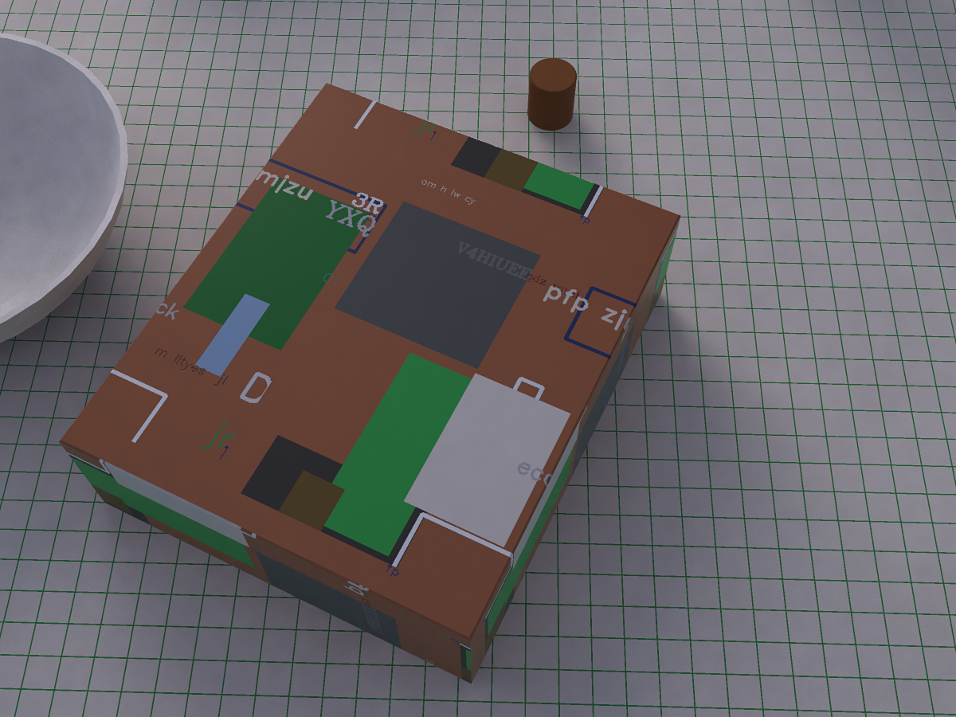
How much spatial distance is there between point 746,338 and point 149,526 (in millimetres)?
271

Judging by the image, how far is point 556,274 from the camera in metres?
0.449

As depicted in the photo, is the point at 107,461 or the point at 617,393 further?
the point at 617,393

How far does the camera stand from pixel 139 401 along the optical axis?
0.421m

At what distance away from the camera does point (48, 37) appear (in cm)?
59.8

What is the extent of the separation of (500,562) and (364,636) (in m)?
0.080

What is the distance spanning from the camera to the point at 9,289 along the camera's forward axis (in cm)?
51.3

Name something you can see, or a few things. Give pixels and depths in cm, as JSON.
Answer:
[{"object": "box", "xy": [382, 373], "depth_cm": 42.7}]

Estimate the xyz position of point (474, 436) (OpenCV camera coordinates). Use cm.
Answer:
(-0.1, 2.9, 41.3)

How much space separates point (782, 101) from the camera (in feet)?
1.884

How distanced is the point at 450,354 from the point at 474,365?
0.034ft

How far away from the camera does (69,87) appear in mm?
520

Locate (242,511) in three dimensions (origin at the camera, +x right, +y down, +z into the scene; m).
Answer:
(-0.084, 0.054, 0.399)

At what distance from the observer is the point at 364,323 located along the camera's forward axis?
0.438m

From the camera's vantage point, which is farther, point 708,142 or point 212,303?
point 708,142

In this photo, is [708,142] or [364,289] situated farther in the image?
[708,142]

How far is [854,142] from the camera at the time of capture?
56.1 cm

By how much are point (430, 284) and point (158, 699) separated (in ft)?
0.624
